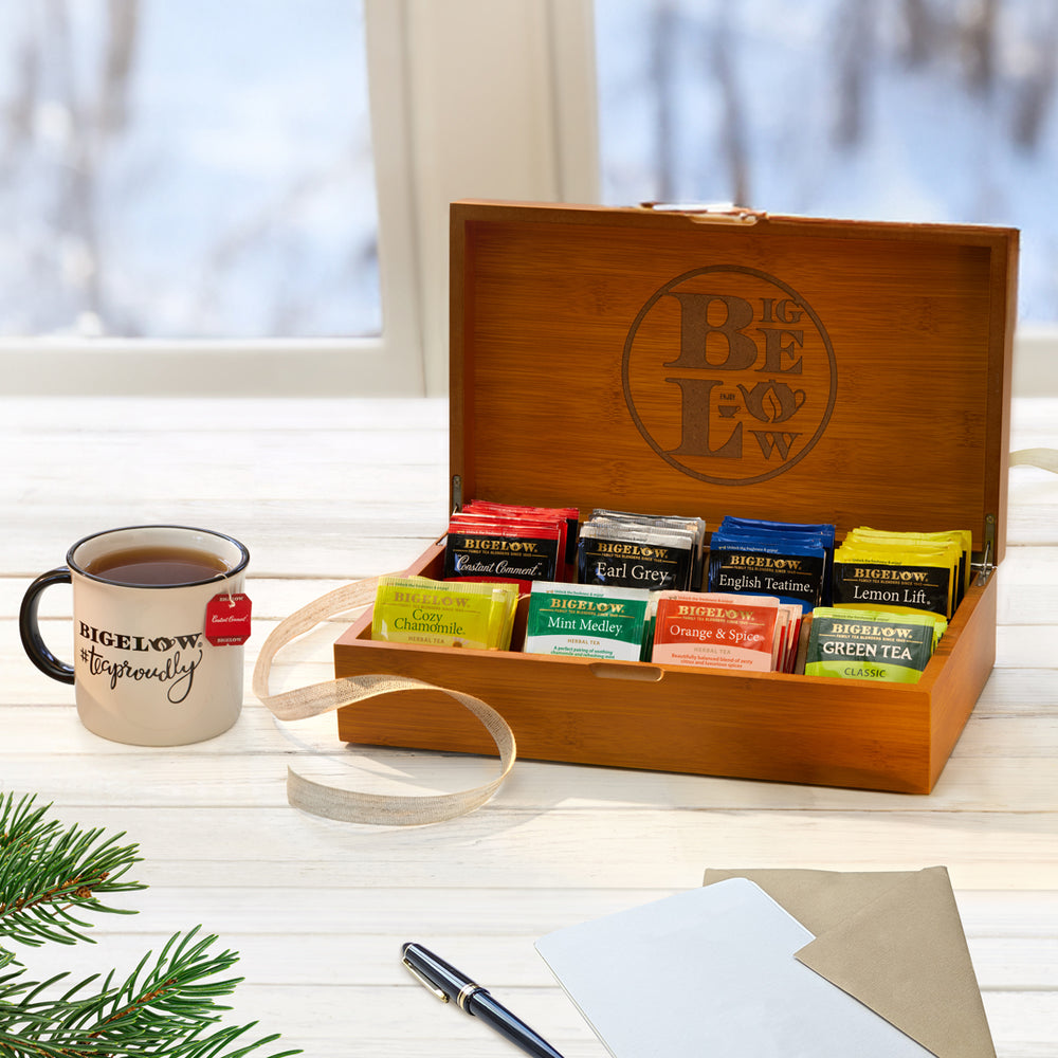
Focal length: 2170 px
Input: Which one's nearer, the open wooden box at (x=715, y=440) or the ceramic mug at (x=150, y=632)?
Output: the ceramic mug
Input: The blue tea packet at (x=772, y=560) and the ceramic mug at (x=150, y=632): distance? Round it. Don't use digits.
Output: thirty-four centimetres
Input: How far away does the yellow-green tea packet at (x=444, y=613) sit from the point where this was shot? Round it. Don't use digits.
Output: one hundred thirteen centimetres
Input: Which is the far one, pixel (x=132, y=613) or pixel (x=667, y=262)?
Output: pixel (x=667, y=262)
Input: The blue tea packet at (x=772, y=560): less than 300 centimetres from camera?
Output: yes
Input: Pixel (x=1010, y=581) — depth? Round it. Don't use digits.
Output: one hundred thirty-four centimetres
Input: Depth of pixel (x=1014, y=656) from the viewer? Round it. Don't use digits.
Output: one hundred twenty-two centimetres
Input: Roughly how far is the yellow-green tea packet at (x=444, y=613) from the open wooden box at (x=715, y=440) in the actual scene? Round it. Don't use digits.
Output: twenty-three centimetres
